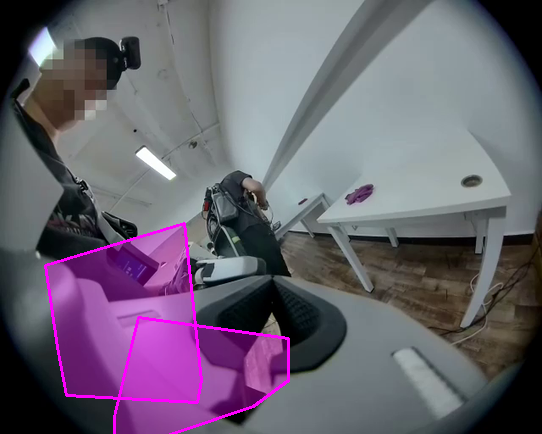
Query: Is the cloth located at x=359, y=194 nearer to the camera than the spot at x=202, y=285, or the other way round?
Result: the spot at x=202, y=285
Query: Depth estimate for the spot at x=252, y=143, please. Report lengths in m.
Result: 1.76 meters
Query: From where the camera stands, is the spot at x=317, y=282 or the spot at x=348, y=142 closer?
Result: the spot at x=348, y=142
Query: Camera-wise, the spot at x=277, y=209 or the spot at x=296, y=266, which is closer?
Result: the spot at x=296, y=266
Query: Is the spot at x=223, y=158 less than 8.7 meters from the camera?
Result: yes
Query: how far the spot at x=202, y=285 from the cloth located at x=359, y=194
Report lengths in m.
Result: 0.67 meters
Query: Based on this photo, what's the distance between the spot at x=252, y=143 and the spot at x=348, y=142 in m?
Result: 1.39 meters
